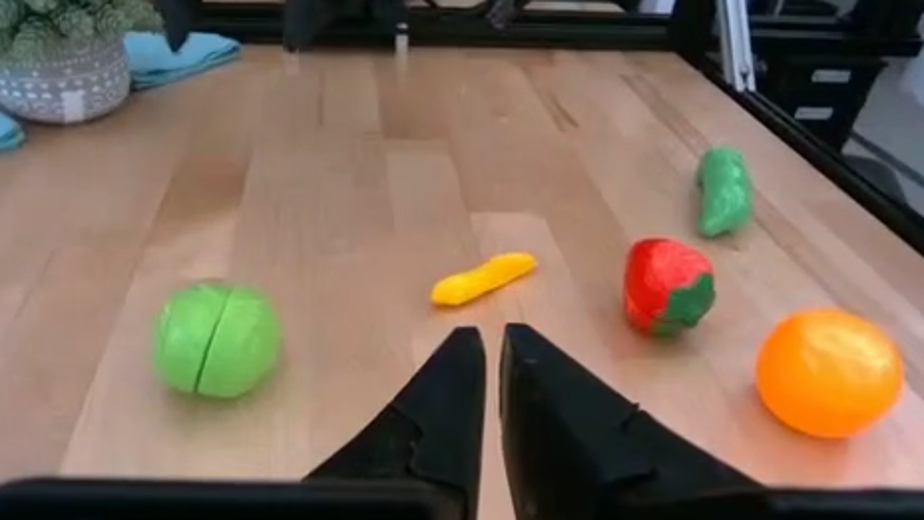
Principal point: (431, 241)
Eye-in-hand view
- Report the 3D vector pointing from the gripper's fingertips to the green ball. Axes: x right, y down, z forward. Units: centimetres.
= -9.6, 1.4, 15.0
